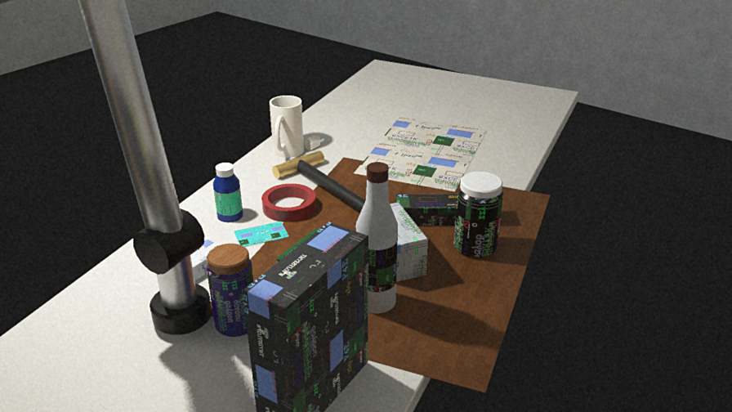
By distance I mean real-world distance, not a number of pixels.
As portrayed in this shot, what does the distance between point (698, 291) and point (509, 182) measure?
1221mm

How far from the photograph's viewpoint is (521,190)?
134.7 cm

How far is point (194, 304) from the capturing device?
3.265 ft

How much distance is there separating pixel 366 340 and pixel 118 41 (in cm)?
48.3

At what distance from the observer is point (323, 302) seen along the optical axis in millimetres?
788

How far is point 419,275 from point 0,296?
168.7 centimetres

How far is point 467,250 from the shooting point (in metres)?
1.145

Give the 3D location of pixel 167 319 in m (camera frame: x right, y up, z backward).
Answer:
(-0.278, -0.159, -0.973)

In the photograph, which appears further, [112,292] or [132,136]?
[112,292]

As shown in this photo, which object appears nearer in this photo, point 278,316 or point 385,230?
point 278,316

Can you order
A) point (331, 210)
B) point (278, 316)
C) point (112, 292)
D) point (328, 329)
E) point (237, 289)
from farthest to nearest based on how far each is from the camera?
point (331, 210)
point (112, 292)
point (237, 289)
point (328, 329)
point (278, 316)

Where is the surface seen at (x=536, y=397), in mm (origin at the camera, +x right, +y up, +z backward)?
(456, -513, -1855)

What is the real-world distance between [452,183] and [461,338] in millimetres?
448

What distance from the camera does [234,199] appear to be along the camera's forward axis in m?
1.227

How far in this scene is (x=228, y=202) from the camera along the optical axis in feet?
4.021

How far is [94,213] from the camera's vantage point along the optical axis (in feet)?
8.681

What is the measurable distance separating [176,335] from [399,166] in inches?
24.21

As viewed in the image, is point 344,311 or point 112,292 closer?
point 344,311

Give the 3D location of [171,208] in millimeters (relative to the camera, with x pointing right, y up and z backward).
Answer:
(-257, -3, -915)

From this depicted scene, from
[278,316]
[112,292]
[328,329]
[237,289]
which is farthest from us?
[112,292]

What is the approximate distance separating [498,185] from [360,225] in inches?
10.23

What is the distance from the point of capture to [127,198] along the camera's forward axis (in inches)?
108.09

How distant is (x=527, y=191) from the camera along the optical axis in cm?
134.2
